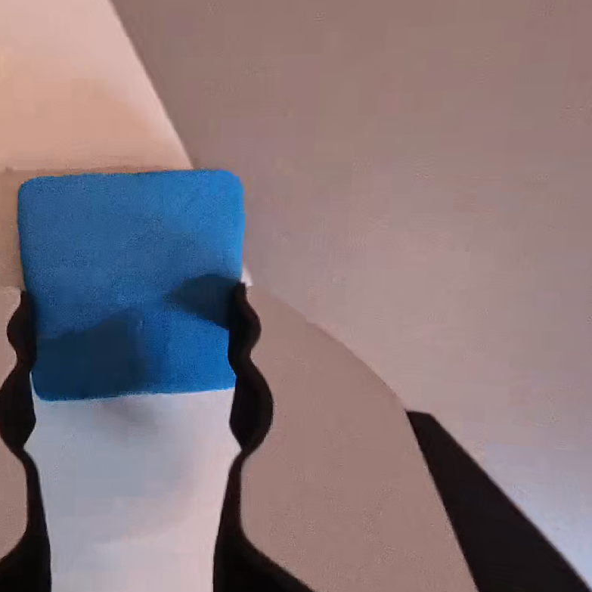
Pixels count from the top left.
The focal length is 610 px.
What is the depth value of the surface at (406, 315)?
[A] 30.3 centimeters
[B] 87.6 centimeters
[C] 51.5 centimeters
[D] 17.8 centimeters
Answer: D
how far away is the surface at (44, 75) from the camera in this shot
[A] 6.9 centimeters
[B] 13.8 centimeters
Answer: B
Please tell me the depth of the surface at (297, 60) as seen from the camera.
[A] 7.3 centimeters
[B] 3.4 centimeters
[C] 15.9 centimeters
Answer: C
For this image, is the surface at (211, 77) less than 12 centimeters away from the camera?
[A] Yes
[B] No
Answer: B
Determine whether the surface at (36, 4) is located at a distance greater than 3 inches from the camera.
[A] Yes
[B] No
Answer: A
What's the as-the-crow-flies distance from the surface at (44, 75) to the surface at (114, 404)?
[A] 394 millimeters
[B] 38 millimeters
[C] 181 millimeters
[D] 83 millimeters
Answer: D
